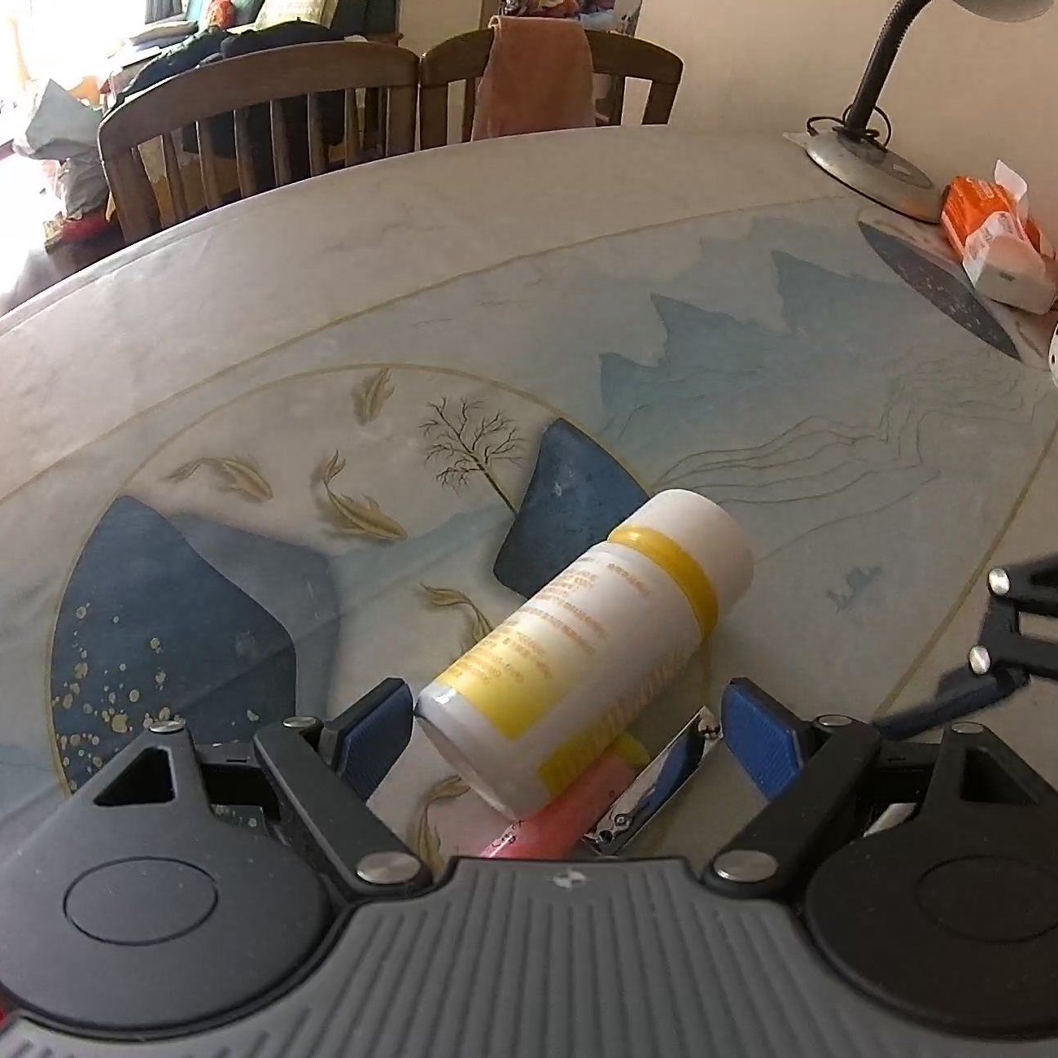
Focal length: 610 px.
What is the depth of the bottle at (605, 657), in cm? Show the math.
Physical size ~ 4.3 cm
Edge pixels: (544, 586), (646, 706)
Size in the image = sqrt((646 - 544)**2 + (706 - 586)**2) = 157 px
Distance = focal length * physical size / size in the image = 610 * 4.3 / 157 = 16.7 cm
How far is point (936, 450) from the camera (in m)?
0.291
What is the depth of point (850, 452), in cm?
27.6
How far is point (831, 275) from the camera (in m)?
0.378
